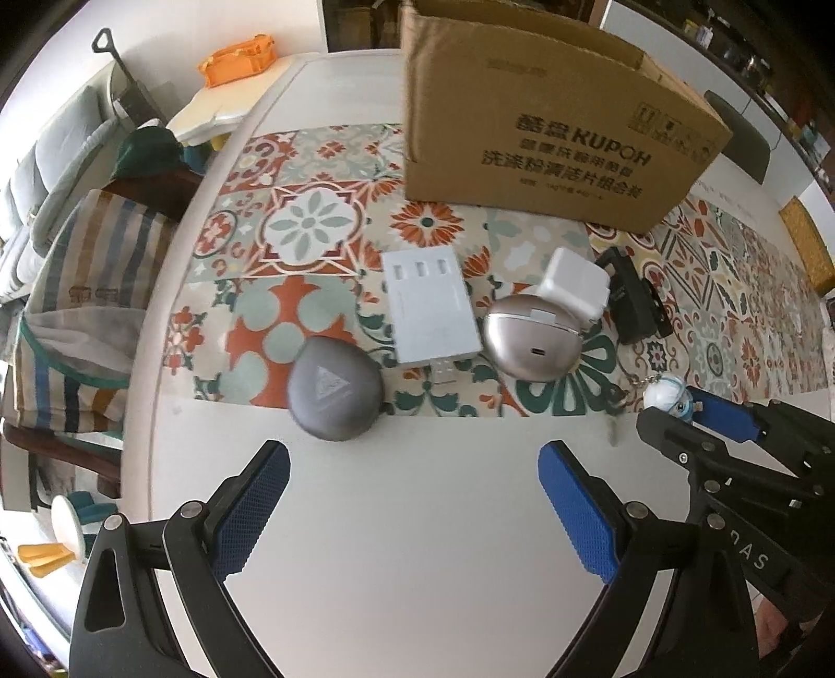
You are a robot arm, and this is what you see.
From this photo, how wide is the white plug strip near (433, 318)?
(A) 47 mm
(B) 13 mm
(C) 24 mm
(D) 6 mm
(A) 47 mm
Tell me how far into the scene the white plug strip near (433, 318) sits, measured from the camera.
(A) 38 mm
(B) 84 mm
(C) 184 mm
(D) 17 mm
(C) 184 mm
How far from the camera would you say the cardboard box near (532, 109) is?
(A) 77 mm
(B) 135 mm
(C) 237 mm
(B) 135 mm
